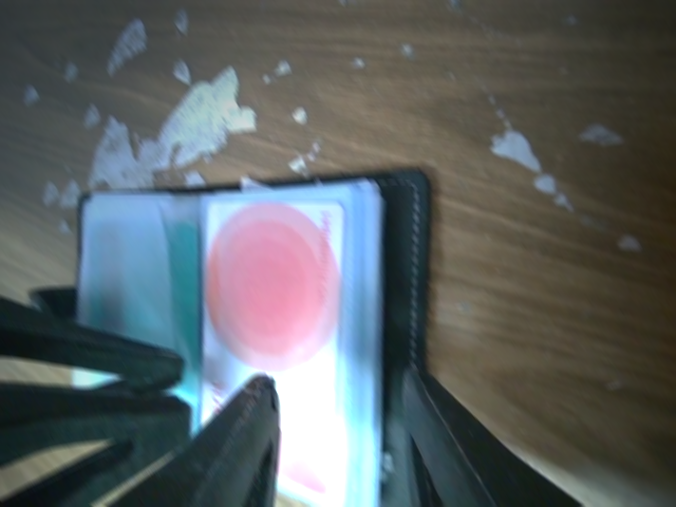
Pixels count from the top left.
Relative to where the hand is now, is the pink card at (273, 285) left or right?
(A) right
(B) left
B
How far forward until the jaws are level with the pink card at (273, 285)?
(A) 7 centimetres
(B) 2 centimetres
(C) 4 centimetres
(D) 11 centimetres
C
